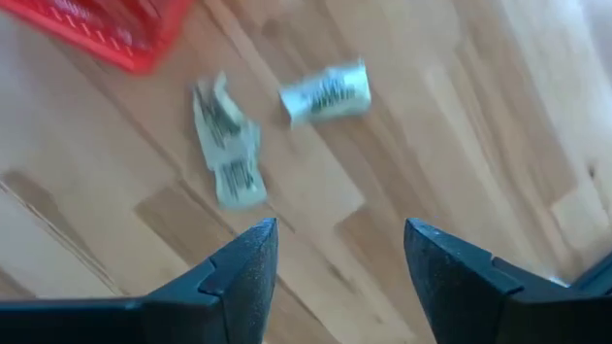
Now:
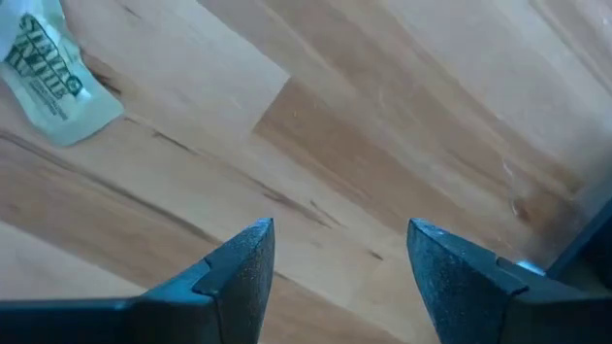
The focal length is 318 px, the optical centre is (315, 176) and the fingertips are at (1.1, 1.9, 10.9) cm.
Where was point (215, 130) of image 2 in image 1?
[312, 222]
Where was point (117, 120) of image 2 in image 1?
[260, 202]
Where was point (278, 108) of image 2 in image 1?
[352, 219]
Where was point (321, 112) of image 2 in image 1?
[375, 226]
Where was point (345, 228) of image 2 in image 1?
[365, 298]
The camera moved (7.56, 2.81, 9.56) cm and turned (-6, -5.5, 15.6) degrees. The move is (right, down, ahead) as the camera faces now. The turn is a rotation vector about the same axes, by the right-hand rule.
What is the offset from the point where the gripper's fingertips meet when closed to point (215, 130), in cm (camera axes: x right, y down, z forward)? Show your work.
Same point in image 1: (312, 222)
Lens distortion: small
With the camera's turn undone = (312, 222) rotated by (6, 5.5, -15.6) degrees = (350, 184)
Disparity in x = 350 − 215 = 135 px
Pixels from centre = 350 − 315 = 35 px
Depth = (focal length × move right − pixels from centre × move ahead) / disparity = (318 × 7.56 − 35 × 9.56) / 135 = (2404.08 − 334.6) / 135 = 2069.48 / 135 = 15.3 cm
Right of the camera = (x − centre x) × depth / focal length = (215 − 315) × 15.3 / 318 = -4.8 cm
Down from the camera = (y − centre y) × depth / focal length = (130 − 176) × 15.3 / 318 = -2.2 cm
From the fingertips = (right, down, depth) − fingertips = (-4.8, -2.2, 15.3) − (1.1, 1.9, 10.9) = (-5.9, -4.1, 4.4) cm
Between the fingers? no
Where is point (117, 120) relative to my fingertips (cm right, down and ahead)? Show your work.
Same point in image 1: (260, 202)
Lens distortion: small
With the camera's turn undone = (260, 202) rotated by (6, 5.5, -15.6) degrees = (295, 178)
Disparity in x = 295 − 117 = 178 px
Pixels from centre = 295 − 315 = -20 px
Depth = (focal length × move right − pixels from centre × move ahead) / disparity = (318 × 7.56 − (-20) × 9.56) / 178 = (2404.08 − (-191.2)) / 178 = 2595.28 / 178 = 14.6 cm
Right of the camera = (x − centre x) × depth / focal length = (117 − 315) × 14.6 / 318 = -9.1 cm
Down from the camera = (y − centre y) × depth / focal length = (120 − 176) × 14.6 / 318 = -2.6 cm
From the fingertips = (right, down, depth) − fingertips = (-9.1, -2.6, 14.6) − (1.1, 1.9, 10.9) = (-10.2, -4.5, 3.7) cm
Between the fingers? no
